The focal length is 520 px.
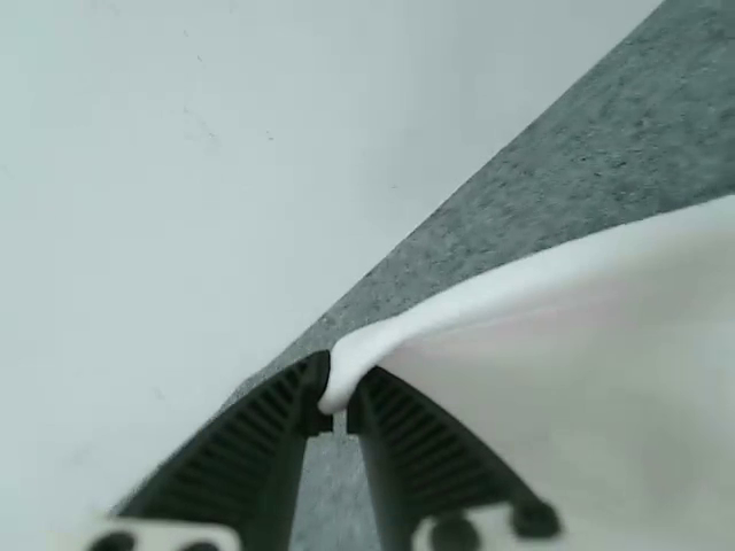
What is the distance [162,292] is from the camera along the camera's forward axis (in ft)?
1.088

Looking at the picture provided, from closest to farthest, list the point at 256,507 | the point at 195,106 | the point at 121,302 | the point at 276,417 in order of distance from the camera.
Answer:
1. the point at 256,507
2. the point at 276,417
3. the point at 195,106
4. the point at 121,302

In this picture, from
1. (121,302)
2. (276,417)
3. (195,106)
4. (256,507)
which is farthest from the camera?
(121,302)

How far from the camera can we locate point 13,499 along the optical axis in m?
0.394

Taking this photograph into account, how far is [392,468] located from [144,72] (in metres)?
0.233

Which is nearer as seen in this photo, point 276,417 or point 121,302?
point 276,417

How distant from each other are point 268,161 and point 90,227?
10.4 centimetres

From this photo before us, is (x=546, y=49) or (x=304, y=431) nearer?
(x=304, y=431)

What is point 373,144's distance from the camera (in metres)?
0.325

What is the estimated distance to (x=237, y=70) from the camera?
0.266 m

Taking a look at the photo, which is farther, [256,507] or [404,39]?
[404,39]

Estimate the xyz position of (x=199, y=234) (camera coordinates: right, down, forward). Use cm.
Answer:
(-10.2, -2.6, 31.5)

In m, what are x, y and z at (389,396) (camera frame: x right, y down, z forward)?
(0.005, 0.026, 0.111)

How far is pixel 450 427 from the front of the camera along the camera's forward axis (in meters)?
0.099

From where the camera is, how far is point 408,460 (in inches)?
3.67

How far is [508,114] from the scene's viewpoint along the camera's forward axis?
352 millimetres

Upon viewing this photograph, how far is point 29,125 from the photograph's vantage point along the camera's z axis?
24.3 cm

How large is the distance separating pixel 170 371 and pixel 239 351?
4.9cm

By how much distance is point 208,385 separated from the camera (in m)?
0.397

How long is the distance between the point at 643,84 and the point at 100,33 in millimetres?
302

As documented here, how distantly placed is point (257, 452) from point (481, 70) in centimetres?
29.8

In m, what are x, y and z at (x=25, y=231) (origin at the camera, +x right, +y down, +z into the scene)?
(-0.178, -0.024, 0.272)

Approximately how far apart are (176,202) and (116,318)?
9.1cm
